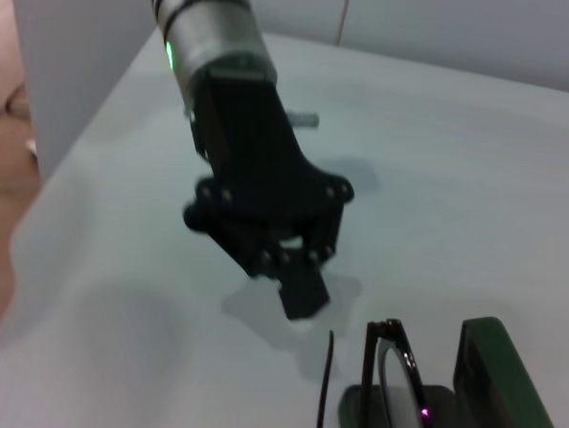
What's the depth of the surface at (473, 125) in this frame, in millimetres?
605 millimetres.
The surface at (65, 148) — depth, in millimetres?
Maybe 821 millimetres.
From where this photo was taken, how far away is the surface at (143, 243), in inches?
15.6 inches.
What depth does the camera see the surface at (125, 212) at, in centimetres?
Close to 41.5 centimetres.
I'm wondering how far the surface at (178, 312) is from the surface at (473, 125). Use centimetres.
Approximately 39.0 centimetres.
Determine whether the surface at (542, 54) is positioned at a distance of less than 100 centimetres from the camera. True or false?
True
